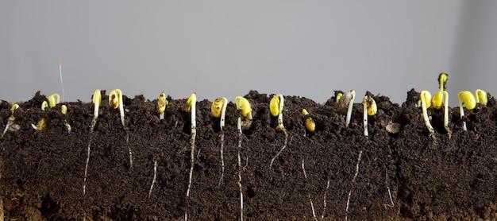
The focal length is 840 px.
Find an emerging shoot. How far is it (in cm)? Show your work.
Pixel: (221, 114)
Edge pixels: (219, 98), (220, 184)
Size in pixels = √((220 − 219)² + (184 − 98)²) = 86 px
True size ≈ 6.5 cm
Distance = focal length × true size / size in pixels = 840 × 6.5 / 86 = 63.5 cm
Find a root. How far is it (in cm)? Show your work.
Pixel: (221, 157)
Edge pixels: (220, 185), (222, 130)
Size in pixels = √((222 − 220)² + (185 − 130)²) = 55 px
True size ≈ 4.2 cm
Distance = focal length × true size / size in pixels = 840 × 4.2 / 55 = 64.1 cm
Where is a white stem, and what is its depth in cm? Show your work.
Pixel: (462, 112)
Edge pixels: (458, 94), (465, 130)
Size in pixels = √((465 − 458)² + (130 − 94)²) = 37 px
True size ≈ 2.9 cm
Distance = focal length × true size / size in pixels = 840 × 2.9 / 37 = 65.8 cm
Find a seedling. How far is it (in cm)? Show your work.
Pixel: (93, 124)
Edge pixels: (82, 194), (98, 89)
Size in pixels = √((98 − 82)² + (194 − 89)²) = 106 px
True size ≈ 7.9 cm
Distance = focal length × true size / size in pixels = 840 × 7.9 / 106 = 62.6 cm
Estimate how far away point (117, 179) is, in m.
0.640
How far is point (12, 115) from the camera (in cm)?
63.8
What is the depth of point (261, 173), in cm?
64.7
